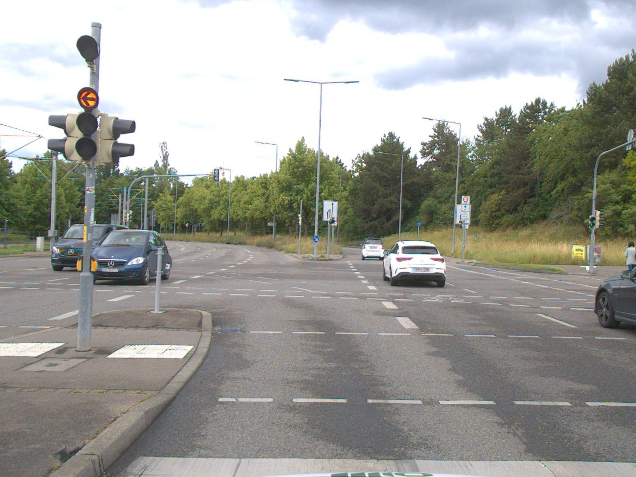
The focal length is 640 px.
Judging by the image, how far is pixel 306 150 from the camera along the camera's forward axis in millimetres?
63654

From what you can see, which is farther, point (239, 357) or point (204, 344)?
point (204, 344)

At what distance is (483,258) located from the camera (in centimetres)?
4471

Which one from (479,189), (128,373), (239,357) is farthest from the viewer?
(479,189)

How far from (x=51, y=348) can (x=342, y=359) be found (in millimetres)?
3677

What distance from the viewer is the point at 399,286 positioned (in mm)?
20707

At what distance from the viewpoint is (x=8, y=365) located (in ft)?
24.0

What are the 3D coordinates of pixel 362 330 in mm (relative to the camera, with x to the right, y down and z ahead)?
(726, 1434, 10417)

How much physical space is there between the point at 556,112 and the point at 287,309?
6169cm

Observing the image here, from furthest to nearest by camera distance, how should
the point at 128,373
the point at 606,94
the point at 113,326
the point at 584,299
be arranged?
the point at 606,94 → the point at 584,299 → the point at 113,326 → the point at 128,373

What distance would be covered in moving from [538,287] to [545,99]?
54.3 m

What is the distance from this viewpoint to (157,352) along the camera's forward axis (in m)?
8.11

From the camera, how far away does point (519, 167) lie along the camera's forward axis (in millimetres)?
72044

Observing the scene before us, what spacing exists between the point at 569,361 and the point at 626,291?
129 inches

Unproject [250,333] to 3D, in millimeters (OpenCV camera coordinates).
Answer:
(-1046, 1405, 10048)

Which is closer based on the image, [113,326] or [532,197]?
[113,326]

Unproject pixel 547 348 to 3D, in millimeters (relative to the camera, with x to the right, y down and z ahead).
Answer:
(3218, 1465, 8850)

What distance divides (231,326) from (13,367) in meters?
3.91

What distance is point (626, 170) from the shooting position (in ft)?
161

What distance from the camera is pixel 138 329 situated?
10181 mm

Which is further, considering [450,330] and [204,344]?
[450,330]

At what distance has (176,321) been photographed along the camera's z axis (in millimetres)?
10541

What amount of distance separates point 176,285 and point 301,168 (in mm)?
44309
